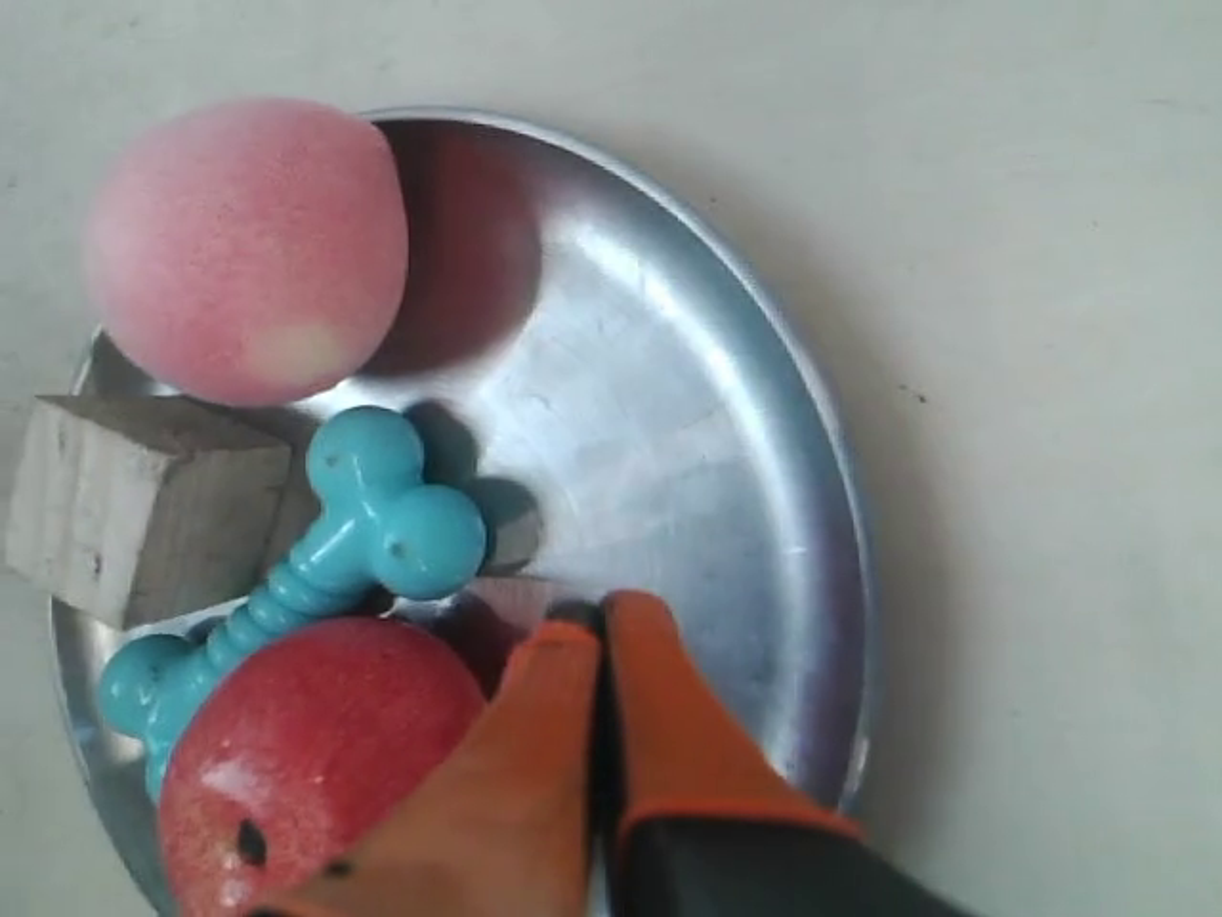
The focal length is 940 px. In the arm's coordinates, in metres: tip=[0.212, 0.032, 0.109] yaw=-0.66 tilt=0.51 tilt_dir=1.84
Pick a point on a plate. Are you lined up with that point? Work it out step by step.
Plate: pixel (650, 383)
Where the gripper would land: (790, 533)
Error right in the picture ≈ -0.038 m
Error up in the picture ≈ 0.035 m
Picture right, in the arm's axes = (cos(yaw), sin(yaw)) = (cos(-0.66), sin(-0.66)) = (0.790, -0.613)
Picture up, in the arm's axes = (-sin(yaw), cos(yaw)) = (0.613, 0.790)
Move = error right · picture right + error up · picture up = -0.038 · (0.790, -0.613) + 0.035 · (0.613, 0.790) = (-0.009, 0.051) m
Goal = tip + move = (0.212, 0.032) + (-0.009, 0.051) = (0.203, 0.083) m
Distance to move = √((-0.009)² + 0.051²) = 0.052 m
Lined up (within 0.02 m)? 0.052 ≥ 0.02, so no
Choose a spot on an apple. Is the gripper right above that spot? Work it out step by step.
Apple: pixel (304, 744)
Where the gripper would land: (790, 533)
Error right in the picture ≈ -0.092 m
Error up in the picture ≈ -0.045 m
Picture right, in the arm's axes = (cos(yaw), sin(yaw)) = (cos(-0.66), sin(-0.66)) = (0.790, -0.613)
Picture up, in the arm's axes = (-sin(yaw), cos(yaw)) = (0.613, 0.790)
Move = error right · picture right + error up · picture up = -0.092 · (0.790, -0.613) + (-0.045) · (0.613, 0.790) = (-0.100, 0.021) m
Goal = tip + move = (0.212, 0.032) + (-0.100, 0.021) = (0.112, 0.053) m
Distance to move = √((-0.100)² + 0.021²) = 0.102 m
Lined up (within 0.02 m)? 0.102 ≥ 0.02, so no
